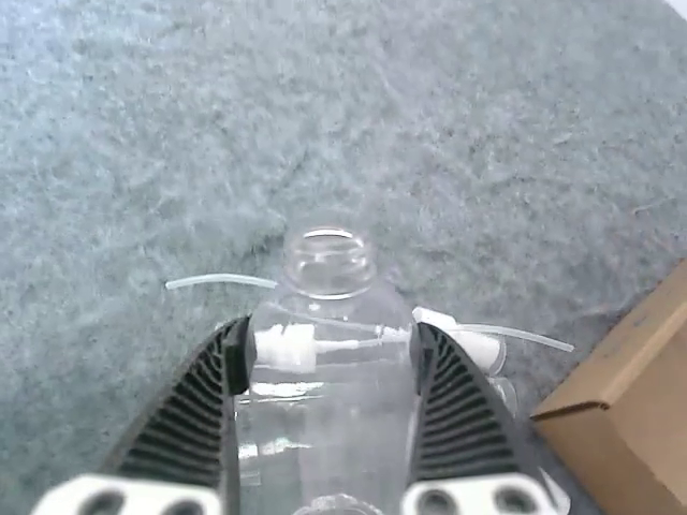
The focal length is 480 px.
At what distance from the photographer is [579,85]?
31.2 centimetres

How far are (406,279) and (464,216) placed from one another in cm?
5.1

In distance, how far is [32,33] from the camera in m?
0.255

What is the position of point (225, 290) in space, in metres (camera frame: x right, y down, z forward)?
(-0.057, 0.014, 0.217)

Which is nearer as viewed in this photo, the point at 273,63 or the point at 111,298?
the point at 111,298

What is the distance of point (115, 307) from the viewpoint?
206 mm

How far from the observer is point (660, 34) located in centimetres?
34.5

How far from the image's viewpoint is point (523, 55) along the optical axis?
0.313m

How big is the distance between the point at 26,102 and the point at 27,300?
10.5 centimetres

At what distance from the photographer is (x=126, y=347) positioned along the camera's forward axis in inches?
7.92

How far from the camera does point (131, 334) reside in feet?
0.667

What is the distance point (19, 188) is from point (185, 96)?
9.0cm

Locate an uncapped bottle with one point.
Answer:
(327, 268)

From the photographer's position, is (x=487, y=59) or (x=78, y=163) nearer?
(x=78, y=163)

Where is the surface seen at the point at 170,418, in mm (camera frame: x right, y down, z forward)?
(-35, 31, 93)

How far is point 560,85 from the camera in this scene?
1.013 ft

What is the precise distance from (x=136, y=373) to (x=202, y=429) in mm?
123
